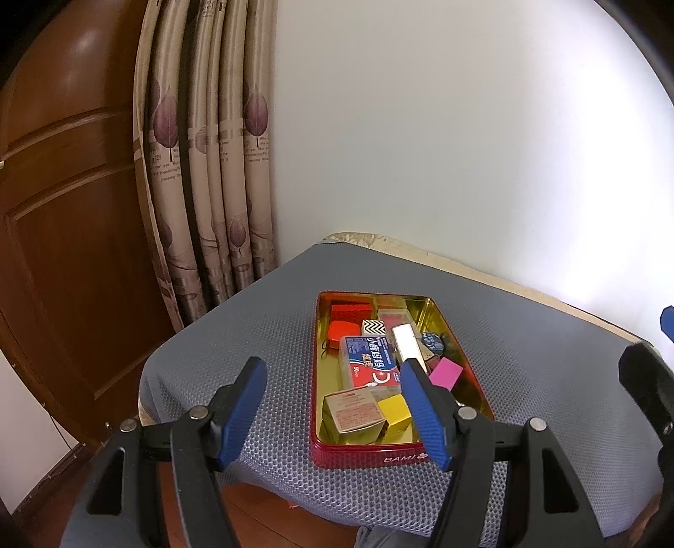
Which of these is closer to the viewer: the point at (441, 263) or the point at (431, 496)?

The point at (431, 496).

Looking at this photo, is the point at (181, 130) or the point at (412, 343) farther from where the picture was taken?

The point at (181, 130).

what's the real distance the point at (472, 292) to the point at (372, 68)
I need it in mm.

About 608 millimeters.

From the camera, how far is the point at (472, 292) in mm?

About 503 millimeters.

